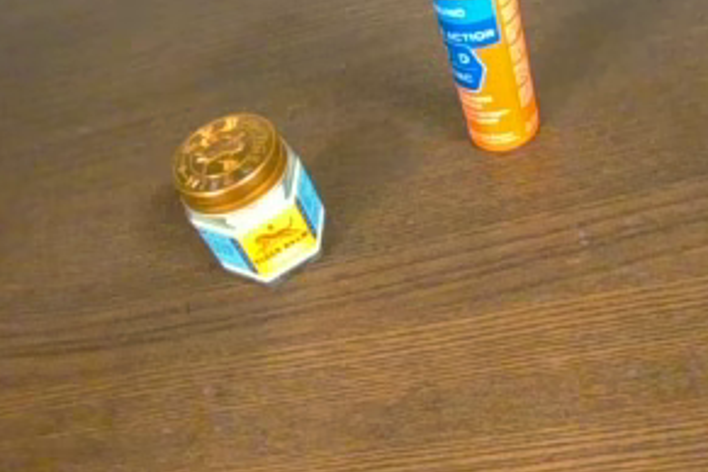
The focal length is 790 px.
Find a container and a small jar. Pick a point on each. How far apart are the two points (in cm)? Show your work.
Container: pixel (485, 37), depth ≈ 26.6 cm
Small jar: pixel (242, 178), depth ≈ 26.1 cm
Offset in the image plane ≈ 9.4 cm
Depth offset = 26.6 − 26.1 = 0.5 cm
Distance = √(offset in the image plane² + depth offset²) = √(9.4² + 0.5²) = 9.4 cm
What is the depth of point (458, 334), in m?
0.26
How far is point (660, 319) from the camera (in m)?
0.24
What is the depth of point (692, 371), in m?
0.23
